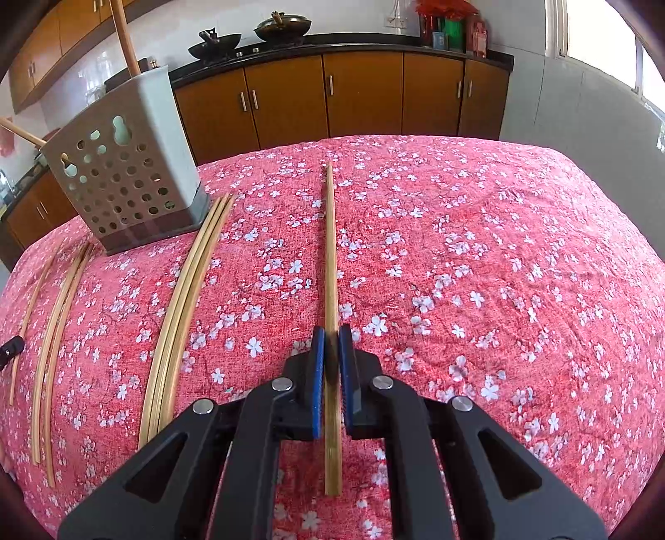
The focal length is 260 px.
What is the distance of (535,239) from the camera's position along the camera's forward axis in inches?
6.68

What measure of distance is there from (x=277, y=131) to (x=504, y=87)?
1.45 meters

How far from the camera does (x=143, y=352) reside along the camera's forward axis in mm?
125

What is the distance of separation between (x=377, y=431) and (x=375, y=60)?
1423 millimetres

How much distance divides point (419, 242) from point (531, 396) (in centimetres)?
12.6

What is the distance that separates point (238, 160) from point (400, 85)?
4.061 feet

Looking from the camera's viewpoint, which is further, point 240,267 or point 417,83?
point 417,83

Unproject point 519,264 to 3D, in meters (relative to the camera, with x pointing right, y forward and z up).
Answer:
(0.137, 0.152, 0.004)

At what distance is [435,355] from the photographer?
0.385ft

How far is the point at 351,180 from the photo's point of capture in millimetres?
232

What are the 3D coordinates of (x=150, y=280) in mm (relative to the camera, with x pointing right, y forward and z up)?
(-143, 165, -8)

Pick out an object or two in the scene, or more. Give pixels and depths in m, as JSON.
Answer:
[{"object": "perforated utensil holder", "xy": [124, 183], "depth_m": 0.149}]

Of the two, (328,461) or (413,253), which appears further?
(413,253)

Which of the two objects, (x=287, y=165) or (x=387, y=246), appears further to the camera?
(x=287, y=165)

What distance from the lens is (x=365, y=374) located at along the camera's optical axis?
86 mm

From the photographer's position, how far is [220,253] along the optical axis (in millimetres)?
179

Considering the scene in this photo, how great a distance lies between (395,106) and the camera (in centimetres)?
115.7

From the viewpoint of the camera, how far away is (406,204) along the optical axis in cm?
20.3
